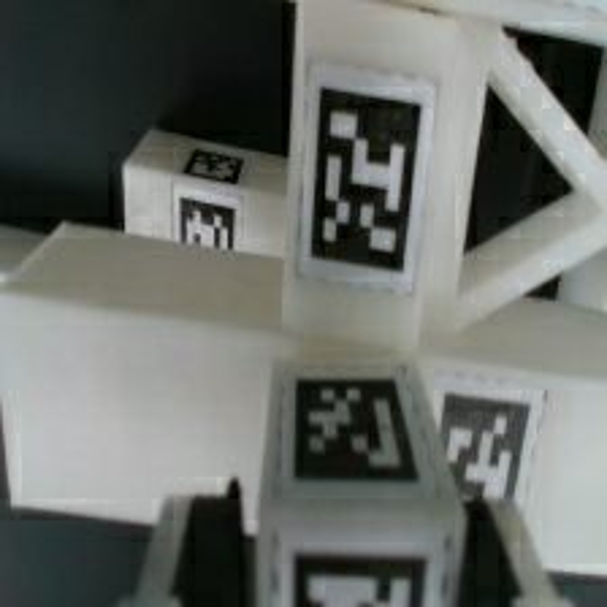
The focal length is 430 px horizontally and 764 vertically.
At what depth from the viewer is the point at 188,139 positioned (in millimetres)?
180

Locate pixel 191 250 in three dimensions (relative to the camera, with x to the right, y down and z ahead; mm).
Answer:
(-31, -7, 113)

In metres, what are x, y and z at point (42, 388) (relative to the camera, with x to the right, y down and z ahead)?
(-0.058, 0.011, 0.095)

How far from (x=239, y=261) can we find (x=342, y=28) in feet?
0.151

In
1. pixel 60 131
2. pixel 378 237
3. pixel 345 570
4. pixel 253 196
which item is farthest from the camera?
pixel 60 131

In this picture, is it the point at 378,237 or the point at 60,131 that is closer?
the point at 378,237

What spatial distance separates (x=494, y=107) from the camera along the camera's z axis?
0.180 meters

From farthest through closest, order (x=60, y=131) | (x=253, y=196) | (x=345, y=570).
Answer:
(x=60, y=131) → (x=253, y=196) → (x=345, y=570)

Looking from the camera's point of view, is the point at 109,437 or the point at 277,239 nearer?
the point at 109,437

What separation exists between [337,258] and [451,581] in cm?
4.2

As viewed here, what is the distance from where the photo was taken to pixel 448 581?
65mm

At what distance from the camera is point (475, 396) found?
0.099 m

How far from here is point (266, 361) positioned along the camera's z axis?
94 millimetres

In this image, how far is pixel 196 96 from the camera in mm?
180

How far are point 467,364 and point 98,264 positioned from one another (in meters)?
0.088

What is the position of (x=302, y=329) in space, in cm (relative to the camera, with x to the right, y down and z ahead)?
(-0.1, 0.4, 9.5)

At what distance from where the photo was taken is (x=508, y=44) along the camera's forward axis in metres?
0.091

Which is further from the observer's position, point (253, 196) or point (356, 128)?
point (253, 196)

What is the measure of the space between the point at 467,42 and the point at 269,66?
103 millimetres

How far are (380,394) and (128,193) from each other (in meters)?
0.117

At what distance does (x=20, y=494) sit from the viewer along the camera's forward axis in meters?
0.100

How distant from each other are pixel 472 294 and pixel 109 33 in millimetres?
153

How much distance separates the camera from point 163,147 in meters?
0.171
